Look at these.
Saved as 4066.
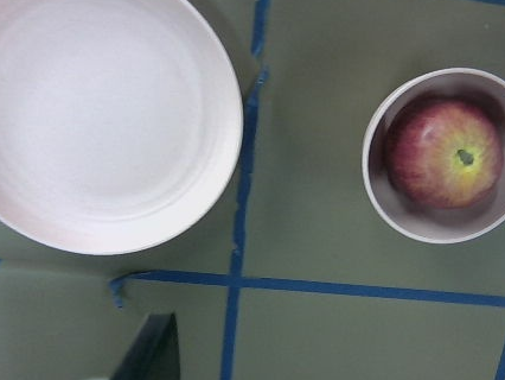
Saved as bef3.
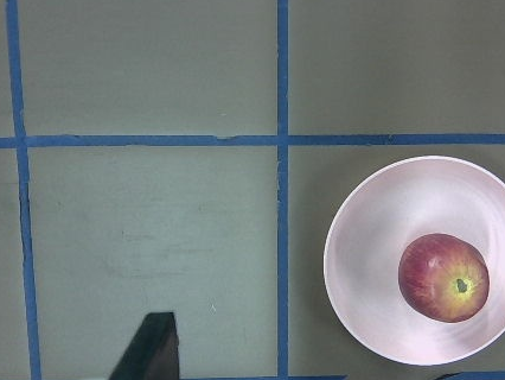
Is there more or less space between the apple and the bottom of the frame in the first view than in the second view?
more
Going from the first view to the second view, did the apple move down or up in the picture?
down
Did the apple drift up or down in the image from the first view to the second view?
down
